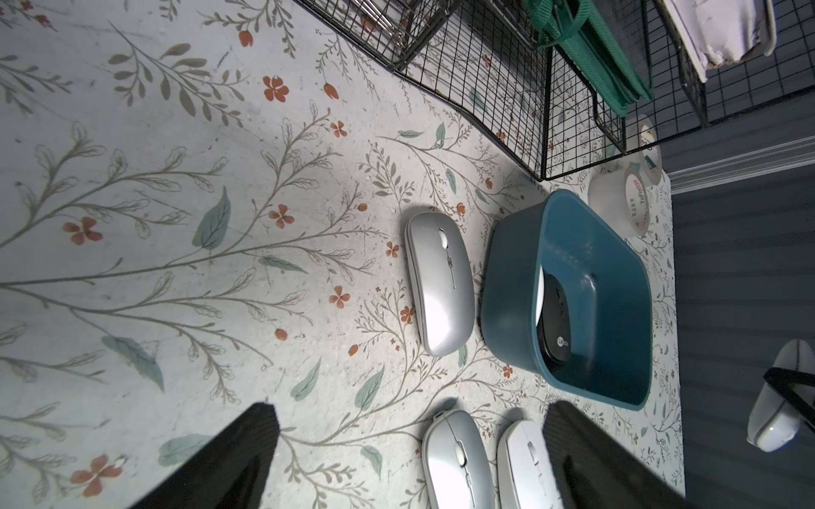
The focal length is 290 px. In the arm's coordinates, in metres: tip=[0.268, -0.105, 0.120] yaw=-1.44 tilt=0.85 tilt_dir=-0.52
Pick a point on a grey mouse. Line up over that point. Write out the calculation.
Grey mouse: at (439, 271)
Going straight down, the gripper lands at: (310, 364)
Gap right in the picture ≈ 0.088 m
Gap up in the picture ≈ 0.059 m
Picture right, in the arm's axes = (cos(yaw), sin(yaw)) = (cos(-1.44), sin(-1.44)) = (0.130, -0.991)
Picture up, in the arm's axes = (-sin(yaw), cos(yaw)) = (0.991, 0.130)
Move = gap right × picture right + gap up × picture up = 0.088 × (0.130, -0.991) + 0.059 × (0.991, 0.130) = (0.070, -0.080) m
Goal = tip + move = (0.268, -0.105) + (0.070, -0.080) = (0.338, -0.185) m
Length of the move = √(0.070² + (-0.080)²) = 0.106 m
Lined up already (within 0.02 m)? 0.106 ≥ 0.02, so no
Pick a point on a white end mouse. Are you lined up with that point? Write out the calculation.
White end mouse: at (527, 488)
Going straight down, the gripper lands at: (310, 364)
Gap right in the picture ≈ 0.187 m
Gap up in the picture ≈ -0.115 m
Picture right, in the arm's axes = (cos(yaw), sin(yaw)) = (cos(-1.44), sin(-1.44)) = (0.130, -0.991)
Picture up, in the arm's axes = (-sin(yaw), cos(yaw)) = (0.991, 0.130)
Move = gap right × picture right + gap up × picture up = 0.187 × (0.130, -0.991) + (-0.115) × (0.991, 0.130) = (-0.090, -0.200) m
Goal = tip + move = (0.268, -0.105) + (-0.090, -0.200) = (0.178, -0.305) m
Length of the move = √((-0.090)² + (-0.200)²) = 0.219 m
Lined up (within 0.02 m)? 0.219 ≥ 0.02, so no
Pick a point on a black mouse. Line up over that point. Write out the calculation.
Black mouse: at (553, 324)
Going straight down, the gripper lands at: (310, 364)
Gap right in the picture ≈ 0.232 m
Gap up in the picture ≈ 0.016 m
Picture right, in the arm's axes = (cos(yaw), sin(yaw)) = (cos(-1.44), sin(-1.44)) = (0.130, -0.991)
Picture up, in the arm's axes = (-sin(yaw), cos(yaw)) = (0.991, 0.130)
Move = gap right × picture right + gap up × picture up = 0.232 × (0.130, -0.991) + 0.016 × (0.991, 0.130) = (0.046, -0.228) m
Goal = tip + move = (0.268, -0.105) + (0.046, -0.228) = (0.314, -0.333) m
Length of the move = √(0.046² + (-0.228)²) = 0.233 m
Lined up already (within 0.02 m)? 0.233 ≥ 0.02, so no
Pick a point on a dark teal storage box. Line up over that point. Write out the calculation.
Dark teal storage box: at (556, 236)
Going straight down, the gripper lands at: (310, 364)
Gap right in the picture ≈ 0.265 m
Gap up in the picture ≈ 0.107 m
Picture right, in the arm's axes = (cos(yaw), sin(yaw)) = (cos(-1.44), sin(-1.44)) = (0.130, -0.991)
Picture up, in the arm's axes = (-sin(yaw), cos(yaw)) = (0.991, 0.130)
Move = gap right × picture right + gap up × picture up = 0.265 × (0.130, -0.991) + 0.107 × (0.991, 0.130) = (0.140, -0.249) m
Goal = tip + move = (0.268, -0.105) + (0.140, -0.249) = (0.408, -0.354) m
Length of the move = √(0.140² + (-0.249)²) = 0.286 m
Lined up already (within 0.02 m)? 0.286 ≥ 0.02, so no
